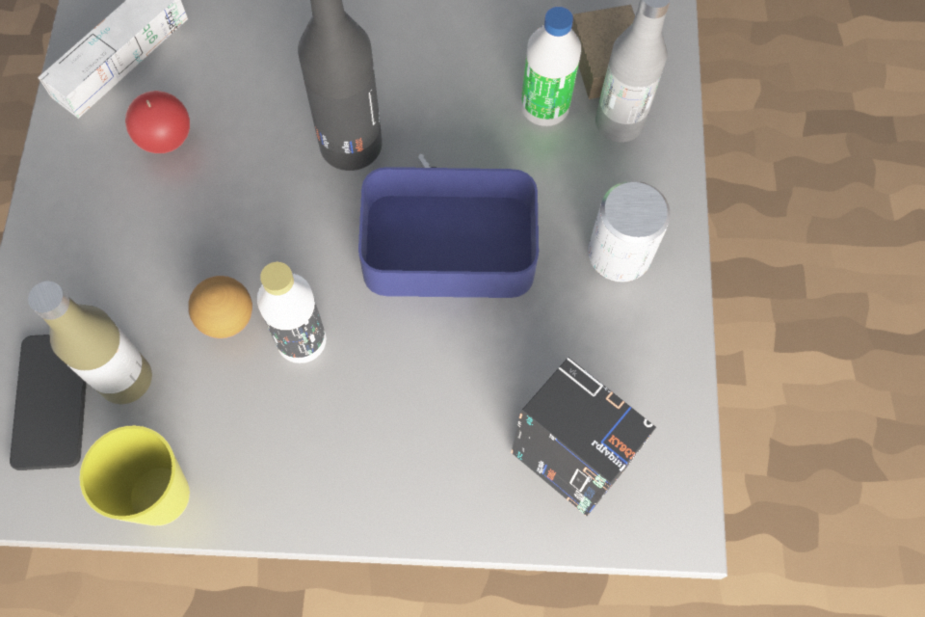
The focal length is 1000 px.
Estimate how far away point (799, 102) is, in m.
2.001
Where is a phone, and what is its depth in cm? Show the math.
Position in the image: (46, 410)
Opposite edges: (15, 400), (84, 407)
Size in the image = √((84 - 15)² + (407 - 400)²) = 69 px
Real size ≈ 7.5 cm
Distance = focal length · real size / size in the image = 1000 · 7.5 / 69 = 108.7 cm
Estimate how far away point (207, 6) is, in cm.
127.8
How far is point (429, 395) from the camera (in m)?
1.089
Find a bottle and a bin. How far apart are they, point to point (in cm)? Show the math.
Bottle: at (550, 68), depth ≈ 111.1 cm
Bin: at (448, 232), depth ≈ 115.9 cm
Offset in the image plane ≈ 21.2 cm
Depth offset = 115.9 - 111.1 = 4.8 cm
Distance = √(offset in the image plane² + depth offset²) = √(21.2² + 4.8²) = 21.7 cm
